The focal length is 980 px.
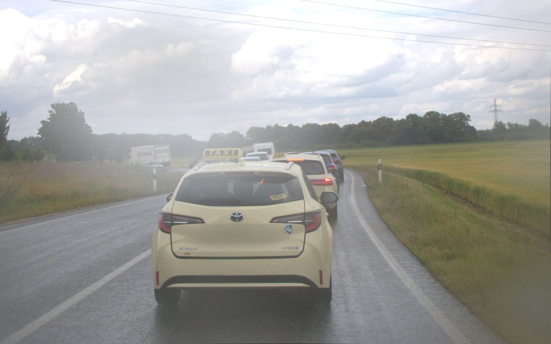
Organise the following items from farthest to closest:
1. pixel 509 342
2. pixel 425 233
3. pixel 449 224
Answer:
pixel 449 224 → pixel 425 233 → pixel 509 342

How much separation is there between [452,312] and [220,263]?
2409 millimetres

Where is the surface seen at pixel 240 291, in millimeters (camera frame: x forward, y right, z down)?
(8807, -293, 1092)

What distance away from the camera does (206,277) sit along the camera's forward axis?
28.5 feet

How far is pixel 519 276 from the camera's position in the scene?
11.9 m

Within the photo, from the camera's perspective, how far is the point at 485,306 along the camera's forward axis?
9.80 meters

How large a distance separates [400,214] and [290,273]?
1477cm

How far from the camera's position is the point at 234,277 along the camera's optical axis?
8.69m

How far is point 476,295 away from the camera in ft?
34.1

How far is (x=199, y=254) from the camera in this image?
875cm

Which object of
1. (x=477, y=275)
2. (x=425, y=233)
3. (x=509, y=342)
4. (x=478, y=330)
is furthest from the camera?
(x=425, y=233)

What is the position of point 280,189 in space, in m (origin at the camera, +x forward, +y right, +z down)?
(9.65, 0.07, 0.20)

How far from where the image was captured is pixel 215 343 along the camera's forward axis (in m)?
8.17

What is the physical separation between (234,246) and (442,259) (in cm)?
606

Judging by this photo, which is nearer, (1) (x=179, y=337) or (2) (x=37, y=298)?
(1) (x=179, y=337)

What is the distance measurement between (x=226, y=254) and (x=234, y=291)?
0.33 m

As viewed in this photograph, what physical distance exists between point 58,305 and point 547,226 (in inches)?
679

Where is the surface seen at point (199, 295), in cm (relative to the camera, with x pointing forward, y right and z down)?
(870, -65, 111)

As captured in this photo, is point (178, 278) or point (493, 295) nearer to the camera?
point (178, 278)

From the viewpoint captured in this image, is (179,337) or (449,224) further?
(449,224)

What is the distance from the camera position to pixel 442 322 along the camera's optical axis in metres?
8.84

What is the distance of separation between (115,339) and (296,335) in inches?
61.6

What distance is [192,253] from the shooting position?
28.8 feet
